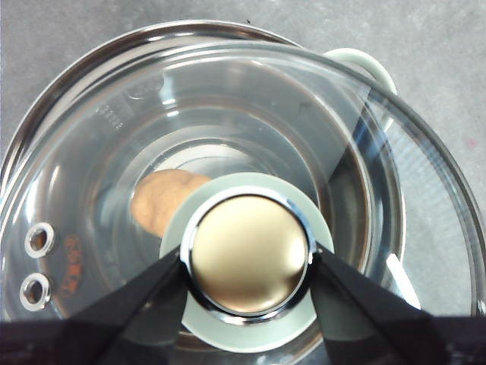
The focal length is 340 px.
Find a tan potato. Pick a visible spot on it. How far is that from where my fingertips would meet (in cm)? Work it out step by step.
Where the fingertips would meet: at (248, 252), depth ≈ 13.3 cm
Tan potato: at (161, 199), depth ≈ 20.9 cm
Ahead = object depth − fingertip depth = 20.9 − 13.3 = 7.6 cm
Right of the fingertips ≈ -5.3 cm
Down from the fingertips ≈ -1.7 cm
Total distance = √(ahead² + right² + down²) = √(7.6² + (-5.3)² + (-1.7)²) = 9.4 cm
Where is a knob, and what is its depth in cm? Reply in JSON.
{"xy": [250, 262], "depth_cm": 10.9}
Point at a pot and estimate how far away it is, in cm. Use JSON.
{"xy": [92, 84], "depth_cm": 20.2}
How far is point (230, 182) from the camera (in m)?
0.125
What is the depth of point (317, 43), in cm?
38.0
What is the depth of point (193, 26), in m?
0.210
